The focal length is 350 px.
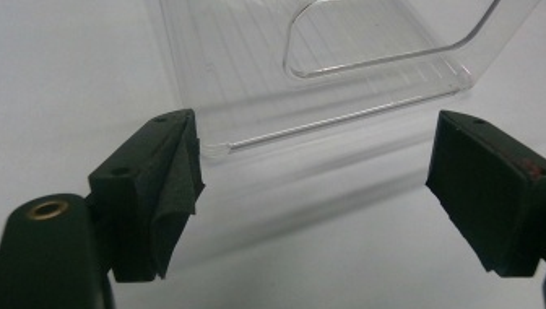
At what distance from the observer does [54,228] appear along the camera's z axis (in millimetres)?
66

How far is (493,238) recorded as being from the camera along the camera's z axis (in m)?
0.081

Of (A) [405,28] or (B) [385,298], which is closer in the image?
(B) [385,298]

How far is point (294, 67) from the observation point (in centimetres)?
17.8

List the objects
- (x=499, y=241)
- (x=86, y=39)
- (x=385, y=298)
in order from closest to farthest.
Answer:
(x=499, y=241) → (x=385, y=298) → (x=86, y=39)

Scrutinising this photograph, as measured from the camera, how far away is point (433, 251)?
0.133 m

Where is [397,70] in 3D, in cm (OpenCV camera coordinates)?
(6.7, -4.5, 18.4)

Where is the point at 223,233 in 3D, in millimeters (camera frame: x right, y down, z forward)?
(-18, 29, 130)

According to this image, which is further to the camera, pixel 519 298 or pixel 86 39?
pixel 86 39

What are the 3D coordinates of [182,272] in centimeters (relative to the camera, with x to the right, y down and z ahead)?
(-3.0, 4.0, 12.1)

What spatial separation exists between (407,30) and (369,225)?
130mm

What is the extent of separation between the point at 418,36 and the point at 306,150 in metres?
0.111

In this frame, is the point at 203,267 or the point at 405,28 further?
the point at 405,28

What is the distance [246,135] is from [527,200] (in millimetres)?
106

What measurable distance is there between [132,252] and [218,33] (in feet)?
0.450

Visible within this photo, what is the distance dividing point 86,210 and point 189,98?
0.097m

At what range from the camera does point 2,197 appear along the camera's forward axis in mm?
130

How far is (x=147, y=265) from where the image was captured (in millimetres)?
78

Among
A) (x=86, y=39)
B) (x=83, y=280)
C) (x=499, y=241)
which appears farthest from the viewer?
(x=86, y=39)

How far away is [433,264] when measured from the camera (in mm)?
130

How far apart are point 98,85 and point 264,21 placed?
9.0 cm

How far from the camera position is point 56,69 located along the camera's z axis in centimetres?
16.3

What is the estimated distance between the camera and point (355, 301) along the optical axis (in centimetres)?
12.1
